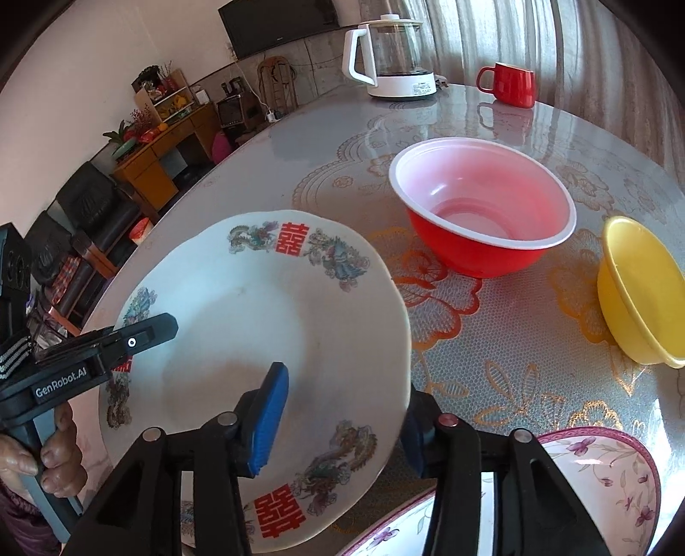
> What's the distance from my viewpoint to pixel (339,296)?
It's about 13.3 centimeters away.
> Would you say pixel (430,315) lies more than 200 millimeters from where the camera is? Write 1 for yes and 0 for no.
0
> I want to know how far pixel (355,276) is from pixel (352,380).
Around 5.1 centimeters, point to point.
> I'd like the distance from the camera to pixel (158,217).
Pixel (158,217) sits about 194.6 centimeters away.
